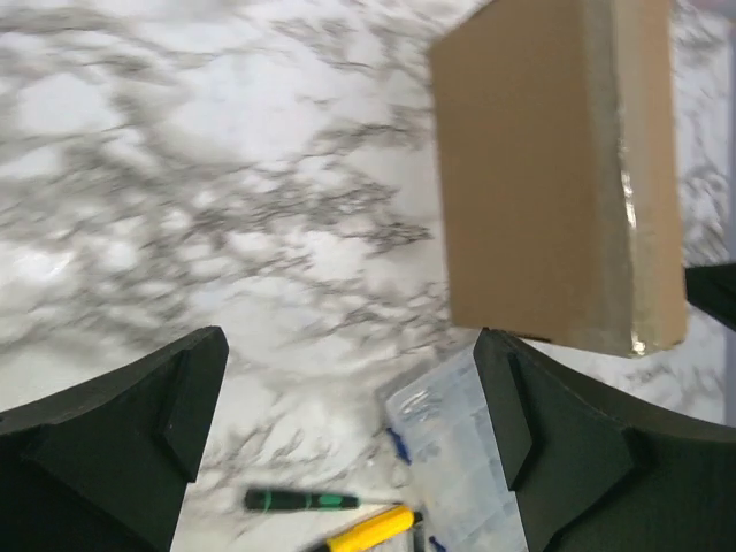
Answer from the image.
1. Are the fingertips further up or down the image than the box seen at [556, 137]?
The fingertips are further down in the image.
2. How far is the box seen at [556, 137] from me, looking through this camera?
Looking through the camera, the box seen at [556, 137] is about 29.9 cm away.
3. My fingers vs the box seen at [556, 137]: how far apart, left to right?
The sideways correction needed to align the end effector with the box seen at [556, 137] is 13.0 cm to the right.
